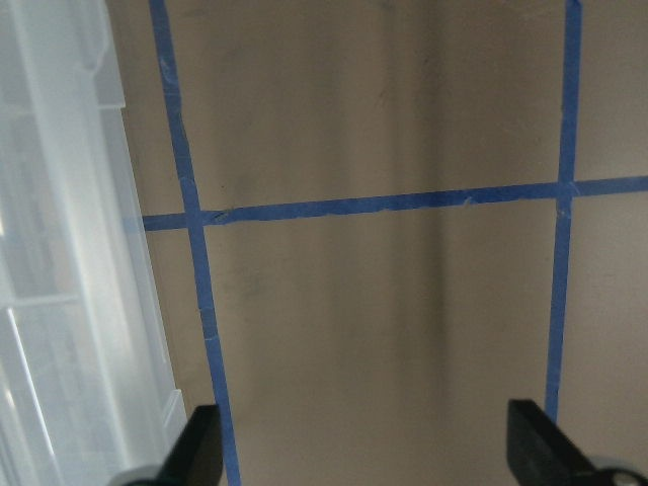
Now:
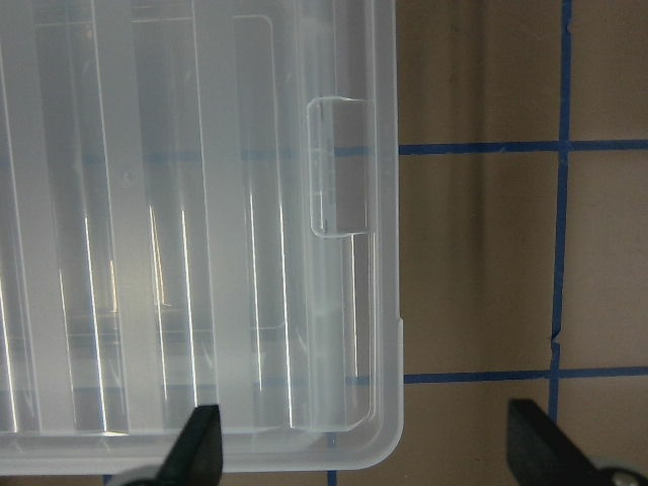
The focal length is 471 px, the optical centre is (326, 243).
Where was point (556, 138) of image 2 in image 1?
[554, 178]
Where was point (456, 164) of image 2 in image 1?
[397, 226]
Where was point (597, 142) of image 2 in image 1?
[619, 181]
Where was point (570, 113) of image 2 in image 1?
[577, 139]
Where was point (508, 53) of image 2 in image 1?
[478, 44]
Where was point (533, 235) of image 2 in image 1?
[516, 321]
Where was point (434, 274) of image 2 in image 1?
[373, 381]
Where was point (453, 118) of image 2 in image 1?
[389, 156]
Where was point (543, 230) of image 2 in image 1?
[531, 313]
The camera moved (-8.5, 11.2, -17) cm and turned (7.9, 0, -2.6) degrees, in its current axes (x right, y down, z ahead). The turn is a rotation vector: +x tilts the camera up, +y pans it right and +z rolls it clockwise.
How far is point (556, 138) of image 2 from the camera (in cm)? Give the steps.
Match in image 1: (554, 178)
Lens distortion: small
Corrected for the turn = (554, 178) rotated by (-7.9, 0, 2.6) degrees = (553, 254)
Disparity in y = 254 − 138 = 116 px
Pixels from centre = 254 − 243 = 11 px
Depth = (focal length × move down − pixels from centre × move ahead) ÷ disparity = (471 × 11.2 − 11 × (-17)) ÷ 116 = (5275.2 − (-187)) ÷ 116 = 5462.2 ÷ 116 = 47.1 cm
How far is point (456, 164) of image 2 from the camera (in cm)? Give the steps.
Match in image 1: (397, 226)
Lens distortion: small
Corrected for the turn = (397, 226) rotated by (-7.9, 0, 2.6) degrees = (397, 294)
Disparity in y = 294 − 164 = 130 px
Pixels from centre = 294 − 243 = 51 px
Depth = (focal length × move down − pixels from centre × move ahead) ÷ disparity = (471 × 11.2 − 51 × (-17)) ÷ 130 = (5275.2 − (-867)) ÷ 130 = 6142.2 ÷ 130 = 47.2 cm
